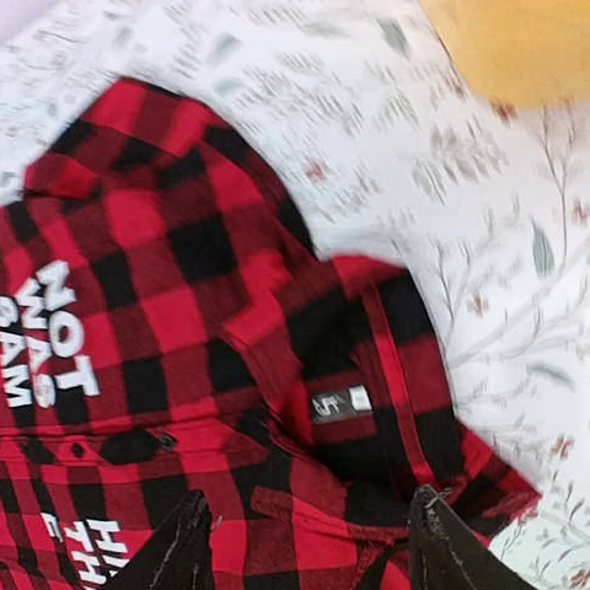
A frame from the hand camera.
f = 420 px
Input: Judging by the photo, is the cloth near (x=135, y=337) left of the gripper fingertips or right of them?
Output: left
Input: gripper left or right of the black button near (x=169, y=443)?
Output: right
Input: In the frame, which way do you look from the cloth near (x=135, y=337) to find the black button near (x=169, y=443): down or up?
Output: down
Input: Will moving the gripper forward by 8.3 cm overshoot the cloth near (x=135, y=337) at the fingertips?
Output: No
